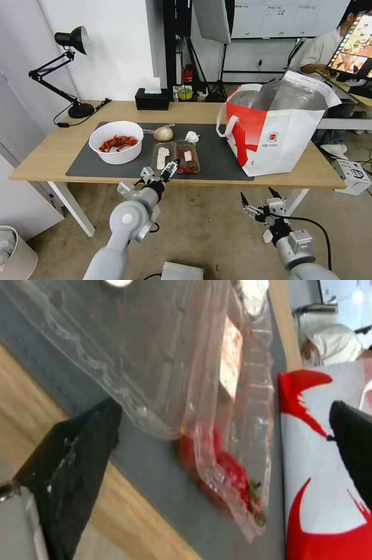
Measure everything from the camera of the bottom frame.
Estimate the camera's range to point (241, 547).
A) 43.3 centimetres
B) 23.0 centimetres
B) 23.0 centimetres

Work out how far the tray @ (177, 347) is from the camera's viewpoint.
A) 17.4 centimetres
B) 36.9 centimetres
A) 17.4 centimetres

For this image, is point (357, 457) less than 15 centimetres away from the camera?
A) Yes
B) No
A) Yes

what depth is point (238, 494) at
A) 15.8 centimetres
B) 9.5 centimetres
A) 15.8 centimetres

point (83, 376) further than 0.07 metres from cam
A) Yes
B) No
A) Yes

